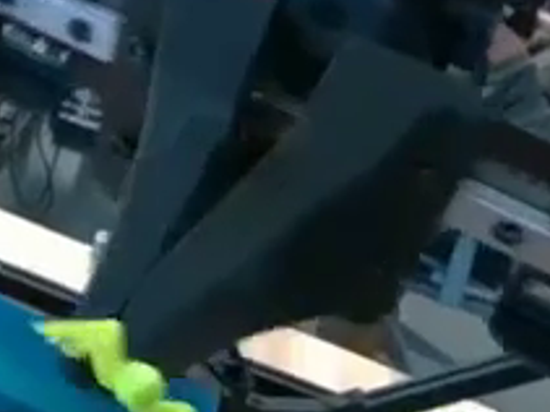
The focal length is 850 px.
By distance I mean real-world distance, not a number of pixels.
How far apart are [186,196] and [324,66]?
49 mm

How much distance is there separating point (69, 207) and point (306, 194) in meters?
2.460

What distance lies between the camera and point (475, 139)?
154mm

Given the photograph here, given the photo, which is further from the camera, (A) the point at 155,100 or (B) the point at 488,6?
(B) the point at 488,6

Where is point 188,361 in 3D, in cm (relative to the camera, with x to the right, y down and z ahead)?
(-1.4, 2.5, 13.5)

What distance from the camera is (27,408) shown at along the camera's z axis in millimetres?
556

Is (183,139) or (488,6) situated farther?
(488,6)

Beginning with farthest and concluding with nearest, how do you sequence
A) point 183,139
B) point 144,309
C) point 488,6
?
point 488,6
point 183,139
point 144,309

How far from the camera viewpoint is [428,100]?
5.94 inches

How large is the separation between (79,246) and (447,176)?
0.667 meters

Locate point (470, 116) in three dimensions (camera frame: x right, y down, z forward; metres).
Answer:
(0.033, -0.015, 0.152)

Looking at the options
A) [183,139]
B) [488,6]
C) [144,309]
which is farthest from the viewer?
[488,6]

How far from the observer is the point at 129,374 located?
0.120 meters

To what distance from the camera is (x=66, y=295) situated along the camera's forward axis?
2.228 ft

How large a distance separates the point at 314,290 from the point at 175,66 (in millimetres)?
48

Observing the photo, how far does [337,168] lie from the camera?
0.148 meters

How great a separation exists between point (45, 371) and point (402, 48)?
1.457 feet

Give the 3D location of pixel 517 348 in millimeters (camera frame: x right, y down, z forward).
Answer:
(54, 32, 192)

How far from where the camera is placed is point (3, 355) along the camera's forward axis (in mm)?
549

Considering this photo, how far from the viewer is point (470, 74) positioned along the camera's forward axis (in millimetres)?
178

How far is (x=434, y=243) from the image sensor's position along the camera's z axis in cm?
18.4
